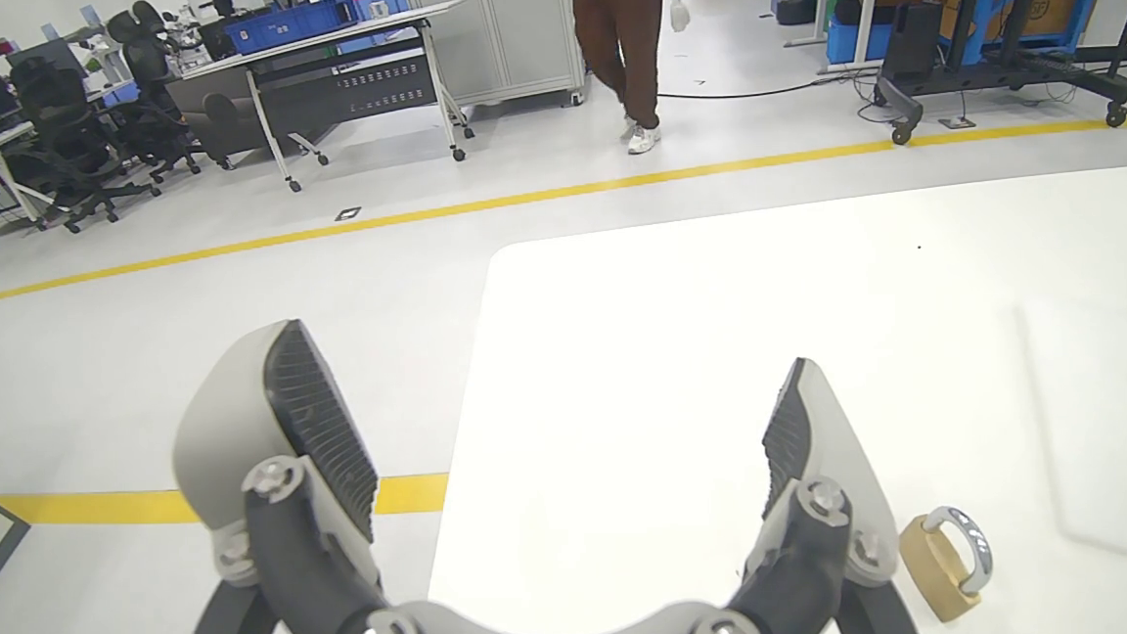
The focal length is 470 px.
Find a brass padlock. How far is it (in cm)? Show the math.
Position in the image: (929, 555)
Edge pixels: (926, 517), (975, 605)
Size in the image = sqrt((975 - 926)**2 + (605 - 517)**2) = 101 px
Real size ~ 4.4 cm
Depth = focal length * real size / size in the image = 470 * 4.4 / 101 = 20.5 cm
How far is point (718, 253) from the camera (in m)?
0.458
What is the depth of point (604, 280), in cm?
45.7
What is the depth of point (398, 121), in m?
3.357
